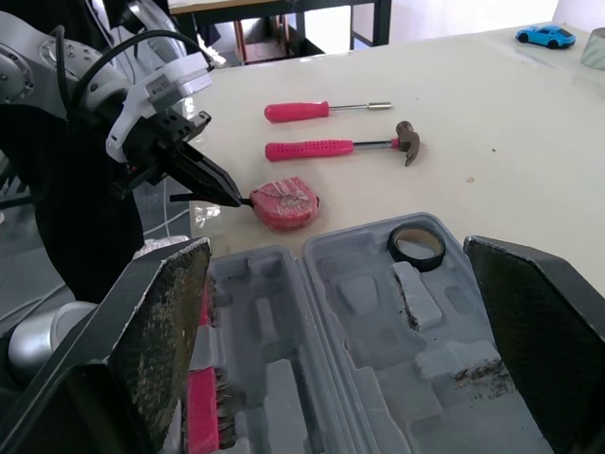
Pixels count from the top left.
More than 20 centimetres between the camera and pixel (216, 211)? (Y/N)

Y

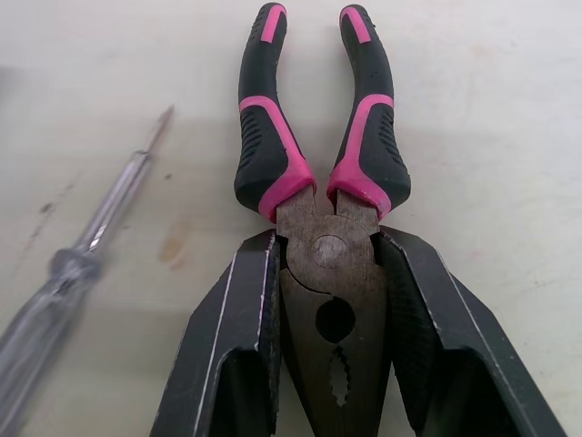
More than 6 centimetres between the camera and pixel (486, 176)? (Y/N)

Y

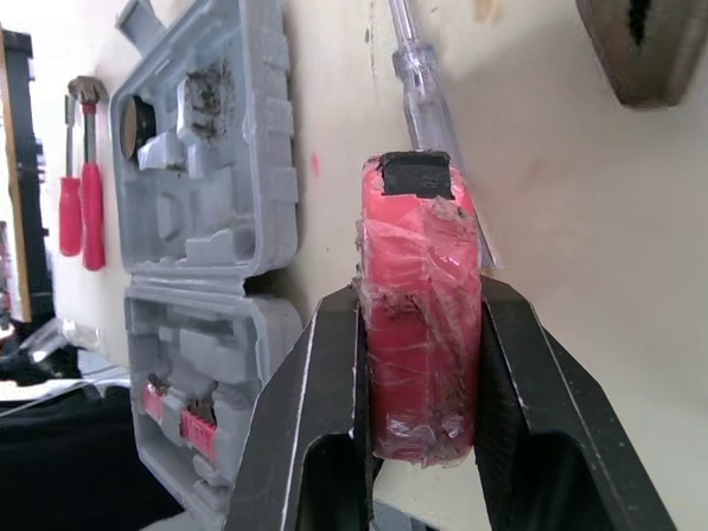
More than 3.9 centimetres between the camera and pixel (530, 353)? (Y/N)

Y

